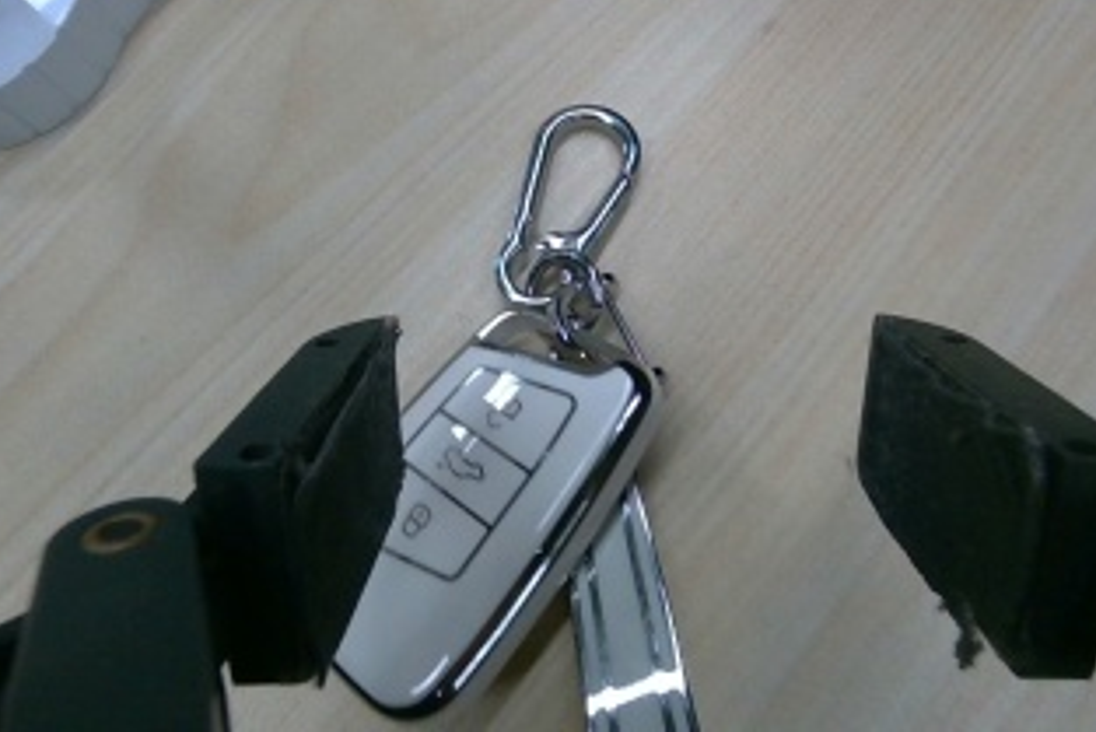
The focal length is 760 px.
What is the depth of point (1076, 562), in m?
0.07
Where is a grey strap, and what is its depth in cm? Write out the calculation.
Position in the image: (628, 618)
Edges: (577, 629), (669, 607)
Apparent span = √((669 − 577)² + (629 − 607)²) = 95 px
Physical span ≈ 1.5 cm
Distance = focal length × physical span ÷ apparent span = 760 × 1.5 ÷ 95 = 12.0 cm
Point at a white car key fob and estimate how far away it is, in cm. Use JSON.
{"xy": [502, 537], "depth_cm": 11.6}
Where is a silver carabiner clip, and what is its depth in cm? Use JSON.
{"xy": [579, 197], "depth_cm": 15.6}
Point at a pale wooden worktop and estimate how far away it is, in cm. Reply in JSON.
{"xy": [968, 120], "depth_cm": 16.0}
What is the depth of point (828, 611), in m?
0.13
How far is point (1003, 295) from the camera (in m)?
0.15
